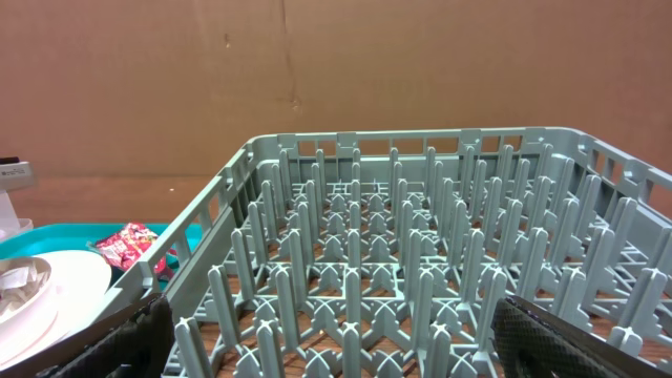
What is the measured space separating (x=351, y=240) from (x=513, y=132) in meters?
0.326

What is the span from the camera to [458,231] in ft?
1.190

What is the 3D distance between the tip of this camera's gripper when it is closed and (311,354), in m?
0.195

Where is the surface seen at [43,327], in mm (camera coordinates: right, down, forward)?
(-267, 129, 311)

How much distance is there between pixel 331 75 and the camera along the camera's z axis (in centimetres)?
56.0

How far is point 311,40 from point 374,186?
25.3 centimetres

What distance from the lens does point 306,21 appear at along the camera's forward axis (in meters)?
0.531

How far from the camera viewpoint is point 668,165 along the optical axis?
55.9 cm

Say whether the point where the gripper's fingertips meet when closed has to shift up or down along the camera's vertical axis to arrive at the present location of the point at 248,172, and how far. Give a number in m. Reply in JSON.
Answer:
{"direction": "up", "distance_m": 0.056}

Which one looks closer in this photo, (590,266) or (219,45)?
(590,266)

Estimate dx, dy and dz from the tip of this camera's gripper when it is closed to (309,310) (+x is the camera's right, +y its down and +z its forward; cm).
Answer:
(-2.2, 8.1, 22.6)

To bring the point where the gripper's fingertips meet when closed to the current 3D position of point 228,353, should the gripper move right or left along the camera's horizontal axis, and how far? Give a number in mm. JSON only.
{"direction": "left", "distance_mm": 88}

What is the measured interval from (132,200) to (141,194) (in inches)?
0.74

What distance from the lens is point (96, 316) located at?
208 mm

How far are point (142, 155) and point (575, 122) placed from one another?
30.70 inches

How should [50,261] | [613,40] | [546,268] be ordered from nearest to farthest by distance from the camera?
[546,268] < [50,261] < [613,40]

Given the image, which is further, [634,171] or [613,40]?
[613,40]

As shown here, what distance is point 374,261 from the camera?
389 millimetres

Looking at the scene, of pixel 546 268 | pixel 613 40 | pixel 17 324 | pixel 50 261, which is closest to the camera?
pixel 17 324

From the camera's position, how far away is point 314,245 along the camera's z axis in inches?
16.45

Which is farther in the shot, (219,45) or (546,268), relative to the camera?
(219,45)

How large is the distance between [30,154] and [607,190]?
100.4 centimetres

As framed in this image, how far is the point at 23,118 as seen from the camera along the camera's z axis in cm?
66.6

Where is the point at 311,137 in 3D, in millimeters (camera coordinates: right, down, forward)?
(-34, -79, 535)

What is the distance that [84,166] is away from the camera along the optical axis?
2.280ft

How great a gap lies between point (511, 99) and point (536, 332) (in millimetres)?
556

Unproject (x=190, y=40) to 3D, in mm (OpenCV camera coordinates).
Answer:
(-236, -244, 561)
